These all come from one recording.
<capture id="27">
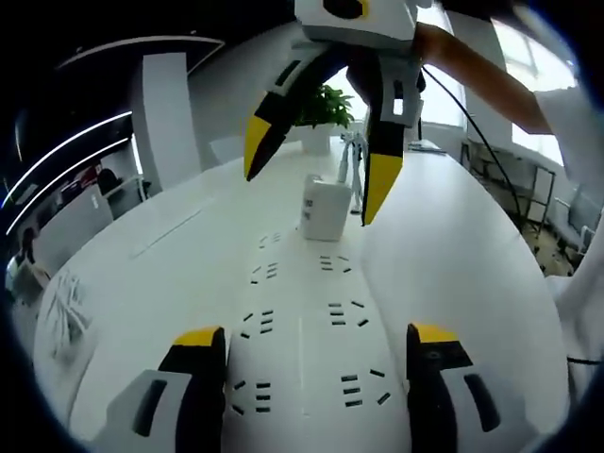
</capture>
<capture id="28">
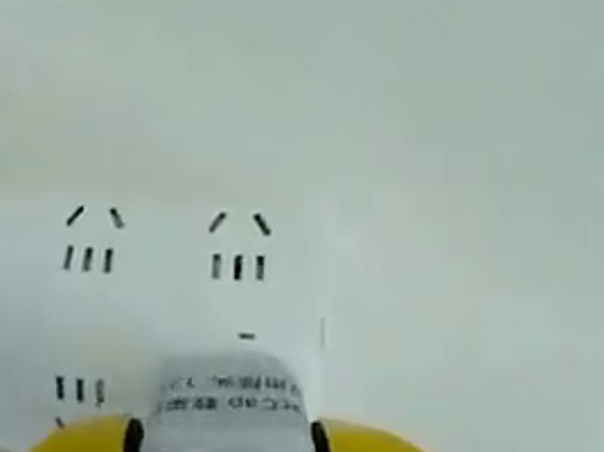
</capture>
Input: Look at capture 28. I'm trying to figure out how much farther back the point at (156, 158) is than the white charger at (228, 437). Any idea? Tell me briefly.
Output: My estimate is 8.5 cm.
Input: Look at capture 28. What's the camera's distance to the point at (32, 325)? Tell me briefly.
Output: About 12.7 cm from the camera.
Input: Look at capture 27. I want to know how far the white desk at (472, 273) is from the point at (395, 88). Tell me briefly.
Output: roughly 17.7 cm
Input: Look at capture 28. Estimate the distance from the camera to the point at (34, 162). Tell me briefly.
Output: Estimated at 16.2 cm.
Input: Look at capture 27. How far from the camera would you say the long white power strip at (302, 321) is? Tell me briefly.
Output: It's 10.7 cm away.
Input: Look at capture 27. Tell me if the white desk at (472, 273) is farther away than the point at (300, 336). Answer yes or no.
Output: yes
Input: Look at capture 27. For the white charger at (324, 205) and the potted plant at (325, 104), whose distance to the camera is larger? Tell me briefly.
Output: The potted plant is the more distant one.
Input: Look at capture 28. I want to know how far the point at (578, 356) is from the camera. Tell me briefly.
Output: Estimated at 18.6 cm.
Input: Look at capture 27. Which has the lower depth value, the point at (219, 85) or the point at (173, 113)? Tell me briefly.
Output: The point at (173, 113).
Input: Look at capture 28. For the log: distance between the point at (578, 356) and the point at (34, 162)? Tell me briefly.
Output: roughly 24.6 cm
